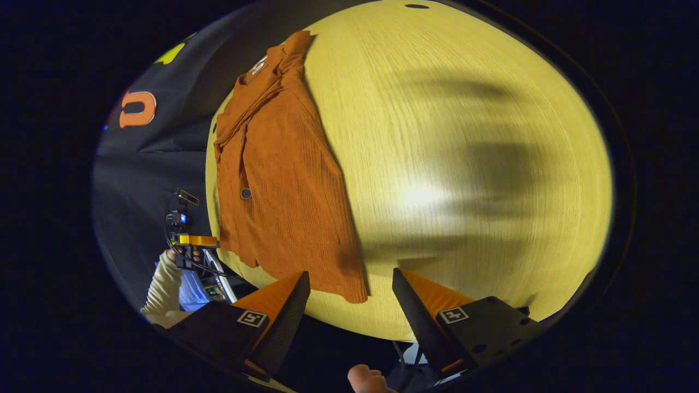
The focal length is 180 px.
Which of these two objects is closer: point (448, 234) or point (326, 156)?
point (448, 234)

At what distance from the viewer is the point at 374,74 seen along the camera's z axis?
0.472 ft

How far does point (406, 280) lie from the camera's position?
0.12 m

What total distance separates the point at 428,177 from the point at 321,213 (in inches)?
4.50

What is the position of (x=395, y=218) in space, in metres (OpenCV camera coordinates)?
(0.039, 0.017, 0.149)

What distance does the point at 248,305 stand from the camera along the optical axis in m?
0.08

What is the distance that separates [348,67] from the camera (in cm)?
16.0

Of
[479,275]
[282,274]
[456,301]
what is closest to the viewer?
[456,301]

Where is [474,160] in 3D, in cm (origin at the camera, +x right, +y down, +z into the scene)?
(9.5, -3.5, 10.8)

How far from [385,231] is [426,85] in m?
0.16

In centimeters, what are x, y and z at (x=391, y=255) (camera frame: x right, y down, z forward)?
(3.8, 5.8, 15.3)

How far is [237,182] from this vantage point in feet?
0.94

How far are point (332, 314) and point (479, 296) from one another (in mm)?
196

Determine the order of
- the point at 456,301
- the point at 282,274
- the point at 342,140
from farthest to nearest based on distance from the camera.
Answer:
the point at 282,274, the point at 342,140, the point at 456,301

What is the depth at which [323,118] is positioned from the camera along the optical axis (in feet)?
0.61

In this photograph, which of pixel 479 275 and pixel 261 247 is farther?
pixel 261 247

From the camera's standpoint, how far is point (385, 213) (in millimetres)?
154

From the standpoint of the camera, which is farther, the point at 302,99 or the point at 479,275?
the point at 302,99

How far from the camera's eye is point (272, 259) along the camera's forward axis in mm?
248

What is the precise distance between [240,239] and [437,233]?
15.57 inches

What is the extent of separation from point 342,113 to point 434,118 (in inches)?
3.84

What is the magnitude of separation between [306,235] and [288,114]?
0.19 m

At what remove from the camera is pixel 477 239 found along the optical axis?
11.0cm
